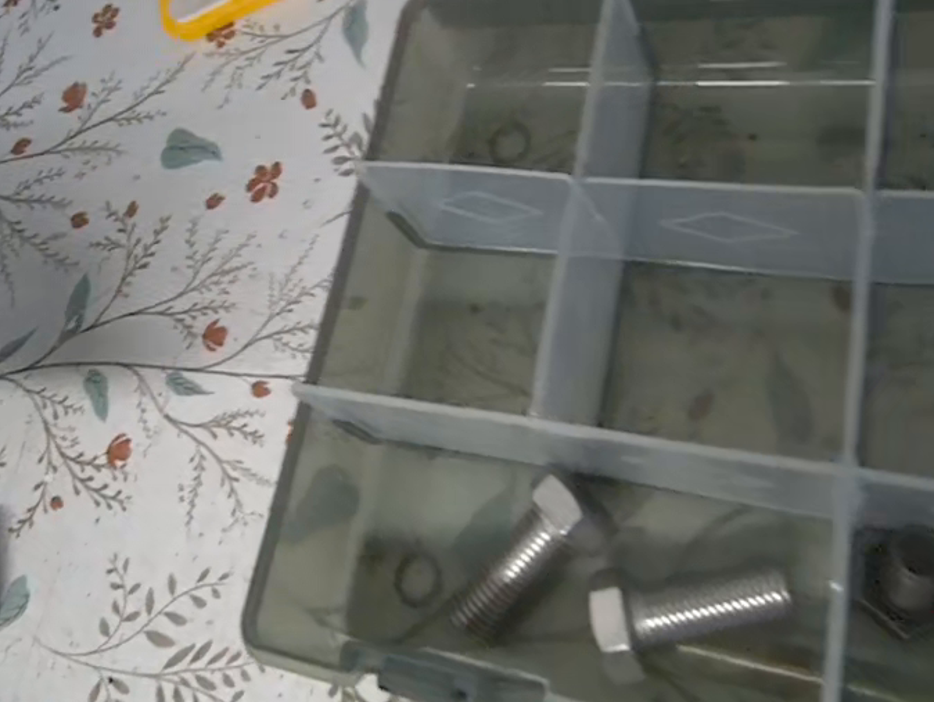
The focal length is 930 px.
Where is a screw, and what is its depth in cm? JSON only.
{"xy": [560, 523], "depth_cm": 25.2}
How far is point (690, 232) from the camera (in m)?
0.264
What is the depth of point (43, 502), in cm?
35.3
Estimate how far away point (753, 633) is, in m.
0.247
